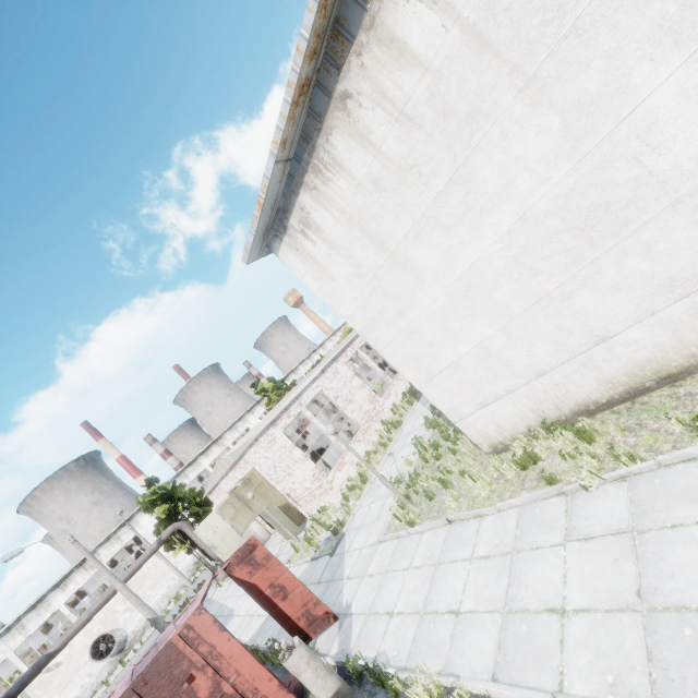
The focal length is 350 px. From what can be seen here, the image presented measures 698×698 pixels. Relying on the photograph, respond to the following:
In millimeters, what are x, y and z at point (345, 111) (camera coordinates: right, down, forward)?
(-71, -4405, 6480)

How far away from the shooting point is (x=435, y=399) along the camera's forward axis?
29.1 feet

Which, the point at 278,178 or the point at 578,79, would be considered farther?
the point at 278,178

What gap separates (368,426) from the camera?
1994cm

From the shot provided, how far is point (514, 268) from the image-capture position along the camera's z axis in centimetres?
643

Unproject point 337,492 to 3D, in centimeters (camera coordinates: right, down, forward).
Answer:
(-55, 693, 1686)

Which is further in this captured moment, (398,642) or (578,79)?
(398,642)

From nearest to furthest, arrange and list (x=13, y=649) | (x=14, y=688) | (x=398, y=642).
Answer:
1. (x=398, y=642)
2. (x=14, y=688)
3. (x=13, y=649)

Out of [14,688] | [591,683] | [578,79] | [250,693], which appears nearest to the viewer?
[591,683]

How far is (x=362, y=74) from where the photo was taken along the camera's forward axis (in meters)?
6.04

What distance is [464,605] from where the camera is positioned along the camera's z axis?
20.0ft

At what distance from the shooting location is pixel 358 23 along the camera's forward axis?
570cm

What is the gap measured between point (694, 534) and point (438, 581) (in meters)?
4.46

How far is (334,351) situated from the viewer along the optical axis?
26.2 meters

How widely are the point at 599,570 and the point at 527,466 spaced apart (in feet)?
9.40

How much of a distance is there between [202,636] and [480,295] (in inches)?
356

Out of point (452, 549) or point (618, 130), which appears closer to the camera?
point (618, 130)

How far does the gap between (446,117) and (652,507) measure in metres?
6.60

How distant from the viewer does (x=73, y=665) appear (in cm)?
3169

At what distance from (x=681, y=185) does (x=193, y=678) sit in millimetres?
12093

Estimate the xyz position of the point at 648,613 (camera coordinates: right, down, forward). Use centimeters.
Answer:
(339, 299, 395)

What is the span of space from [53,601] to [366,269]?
151 ft

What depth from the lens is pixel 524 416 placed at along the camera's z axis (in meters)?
7.88
